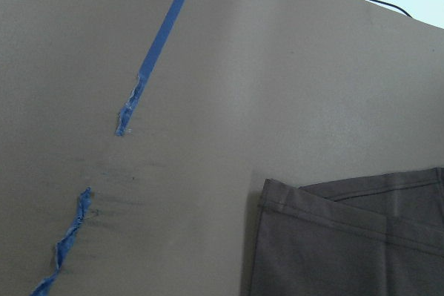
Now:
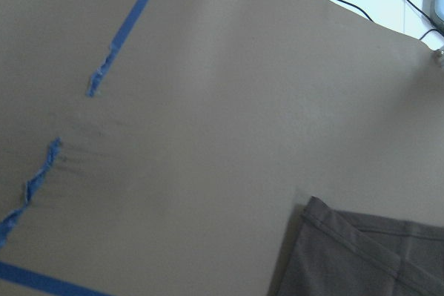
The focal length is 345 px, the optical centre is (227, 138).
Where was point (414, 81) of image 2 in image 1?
out of view
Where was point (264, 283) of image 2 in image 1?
out of view
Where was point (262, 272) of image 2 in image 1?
out of view
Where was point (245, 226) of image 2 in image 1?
out of view
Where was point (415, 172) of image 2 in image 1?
out of view
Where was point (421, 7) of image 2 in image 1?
out of view
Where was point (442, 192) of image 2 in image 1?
out of view
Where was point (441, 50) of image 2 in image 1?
out of view
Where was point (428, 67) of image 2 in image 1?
out of view
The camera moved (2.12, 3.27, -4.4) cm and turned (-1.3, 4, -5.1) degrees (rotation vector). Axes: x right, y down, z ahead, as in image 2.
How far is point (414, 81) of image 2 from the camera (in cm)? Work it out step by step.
Match in image 1: out of view, so can't triangulate
Depth by eye: about 44.5 cm
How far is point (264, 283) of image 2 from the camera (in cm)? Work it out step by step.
Match in image 1: out of view, so can't triangulate
Depth by eye: about 28.0 cm
